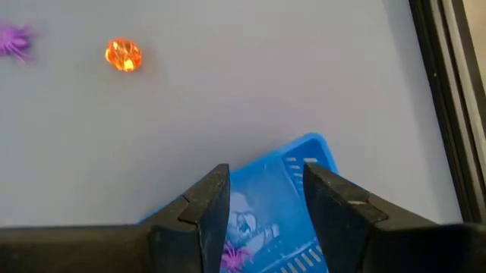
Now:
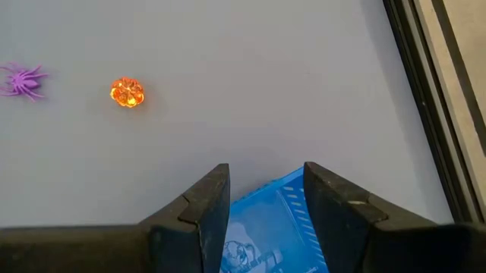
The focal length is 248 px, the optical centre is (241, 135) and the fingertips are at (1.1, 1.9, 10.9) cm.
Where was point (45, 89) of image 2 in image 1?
[35, 49]
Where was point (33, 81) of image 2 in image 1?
[22, 40]
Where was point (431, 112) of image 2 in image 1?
[443, 85]
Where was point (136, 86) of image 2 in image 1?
[133, 48]
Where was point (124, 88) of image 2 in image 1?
[120, 50]
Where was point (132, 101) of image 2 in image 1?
[129, 66]
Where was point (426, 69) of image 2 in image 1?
[440, 36]
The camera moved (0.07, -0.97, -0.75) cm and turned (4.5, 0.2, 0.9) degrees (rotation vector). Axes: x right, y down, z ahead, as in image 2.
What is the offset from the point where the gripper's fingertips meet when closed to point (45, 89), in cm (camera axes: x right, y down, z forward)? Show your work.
Same point in image 1: (35, 49)
Lens distortion: small
With the camera's turn undone = (35, 49) rotated by (-4.5, -0.2, -0.9) degrees = (37, 73)
Parallax in y = 73 - 89 = -16 px
Pixels from centre = 73 - 135 = -62 px
Depth = (focal length * move down - pixels from centre * move ahead) / parallax = (248 * (-0.97) - (-62) * (-0.75)) / (-16) = (-240.56 - 46.5) / (-16) = -287.06 / (-16) = 17.9 cm
Right of the camera: about -14.3 cm
Down from the camera: about -3.4 cm
From the fingertips = (right, down, depth) - fingertips = (-14.3, -3.4, 17.9) - (1.1, 1.9, 10.9) = (-15.4, -5.3, 7.0) cm
Is that point where the fingertips would close? no
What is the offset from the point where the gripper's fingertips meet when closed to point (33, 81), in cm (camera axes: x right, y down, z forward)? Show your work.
Same point in image 1: (22, 40)
Lens distortion: small
With the camera's turn undone = (22, 40) rotated by (-4.5, -0.2, -0.9) degrees = (25, 65)
Parallax in y = 65 - 81 = -16 px
Pixels from centre = 65 - 135 = -70 px
Depth = (focal length * move down - pixels from centre * move ahead) / parallax = (248 * (-0.97) - (-70) * (-0.75)) / (-16) = (-240.56 - 52.5) / (-16) = -293.06 / (-16) = 18.3 cm
Right of the camera: about -15.5 cm
Down from the camera: about -4.1 cm
From the fingertips = (right, down, depth) - fingertips = (-15.5, -4.1, 18.3) - (1.1, 1.9, 10.9) = (-16.6, -6.0, 7.4) cm
Is that point where the fingertips would close? no
